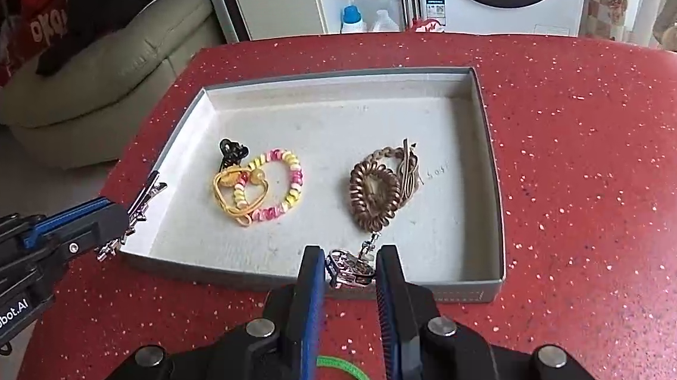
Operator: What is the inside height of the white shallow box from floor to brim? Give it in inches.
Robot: 1 inch.
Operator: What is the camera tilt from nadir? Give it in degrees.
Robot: 39 degrees.
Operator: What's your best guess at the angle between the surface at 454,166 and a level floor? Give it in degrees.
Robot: 1 degree.
